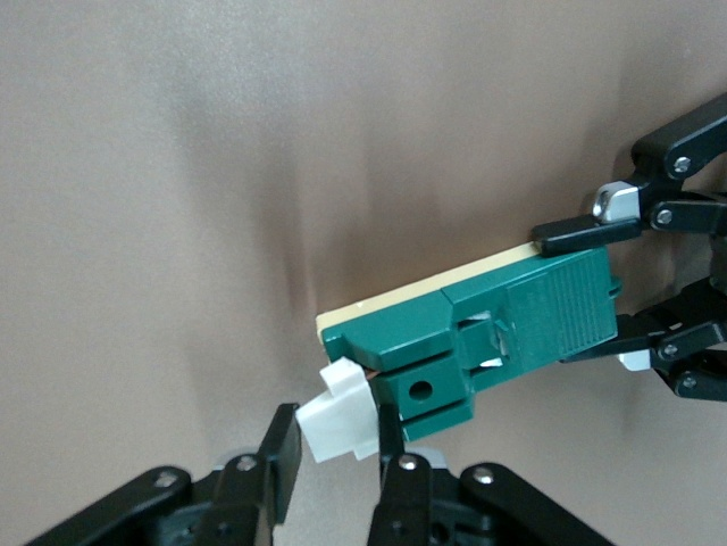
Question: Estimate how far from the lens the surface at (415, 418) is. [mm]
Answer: Approx. 163 mm

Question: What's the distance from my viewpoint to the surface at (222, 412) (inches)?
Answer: Approx. 7.8 in

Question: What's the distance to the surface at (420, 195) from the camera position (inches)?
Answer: Approx. 7.2 in

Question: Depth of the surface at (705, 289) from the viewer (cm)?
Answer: Approx. 18.8 cm

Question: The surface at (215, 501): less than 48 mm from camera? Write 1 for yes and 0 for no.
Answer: 0

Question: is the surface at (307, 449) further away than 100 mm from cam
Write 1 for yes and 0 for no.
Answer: 1

